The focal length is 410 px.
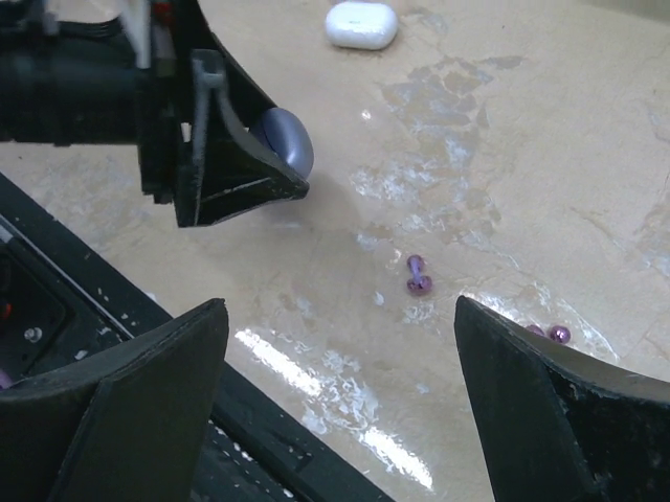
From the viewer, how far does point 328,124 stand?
14.34 inches

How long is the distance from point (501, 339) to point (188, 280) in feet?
1.01

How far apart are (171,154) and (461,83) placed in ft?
0.81

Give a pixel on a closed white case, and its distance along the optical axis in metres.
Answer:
(361, 23), 0.357 metres

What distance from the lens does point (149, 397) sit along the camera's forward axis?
8.9 centimetres

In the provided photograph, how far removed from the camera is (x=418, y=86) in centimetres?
35.2

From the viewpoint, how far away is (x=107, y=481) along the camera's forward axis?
74 mm

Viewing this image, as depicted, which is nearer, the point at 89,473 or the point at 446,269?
the point at 89,473

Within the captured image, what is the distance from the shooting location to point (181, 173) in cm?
20.7

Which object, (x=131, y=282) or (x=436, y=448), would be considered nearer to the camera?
(x=436, y=448)

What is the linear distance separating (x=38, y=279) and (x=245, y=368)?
0.24m

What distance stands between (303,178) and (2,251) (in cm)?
34.2

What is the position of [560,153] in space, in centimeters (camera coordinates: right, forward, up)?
(16.2, 30.5, 7.8)

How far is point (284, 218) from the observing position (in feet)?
1.15

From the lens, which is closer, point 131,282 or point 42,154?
point 131,282

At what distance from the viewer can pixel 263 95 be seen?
28.6cm

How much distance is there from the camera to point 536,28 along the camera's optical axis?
338 millimetres

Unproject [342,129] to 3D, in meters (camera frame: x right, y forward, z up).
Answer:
(0.000, 0.359, 0.112)
